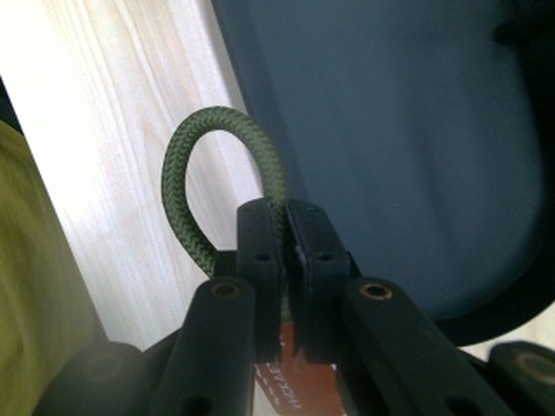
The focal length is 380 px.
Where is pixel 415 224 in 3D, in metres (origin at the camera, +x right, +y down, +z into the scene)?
(0.078, 0.009, 0.224)

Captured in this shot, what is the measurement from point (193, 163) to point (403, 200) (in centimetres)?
12.2

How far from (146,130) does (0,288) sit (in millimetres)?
161

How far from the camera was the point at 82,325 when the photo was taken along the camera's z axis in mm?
290

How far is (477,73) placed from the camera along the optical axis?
21.5 centimetres

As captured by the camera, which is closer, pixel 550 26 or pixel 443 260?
pixel 550 26

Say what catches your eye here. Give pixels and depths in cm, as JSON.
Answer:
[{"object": "black oval tray", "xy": [415, 130], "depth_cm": 21.7}, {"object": "pale wooden table", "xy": [137, 130], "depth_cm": 21.2}]

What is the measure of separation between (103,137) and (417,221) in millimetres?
188

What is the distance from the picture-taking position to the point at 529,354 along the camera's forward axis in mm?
61

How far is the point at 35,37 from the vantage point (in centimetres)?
20.2

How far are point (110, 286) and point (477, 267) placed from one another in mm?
219

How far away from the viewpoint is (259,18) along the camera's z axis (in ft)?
0.677

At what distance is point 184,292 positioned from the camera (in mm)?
227

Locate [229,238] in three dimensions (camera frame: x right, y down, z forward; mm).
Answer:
(-29, 18, 223)

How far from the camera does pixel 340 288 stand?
0.079 metres

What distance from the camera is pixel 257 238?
8.8 centimetres
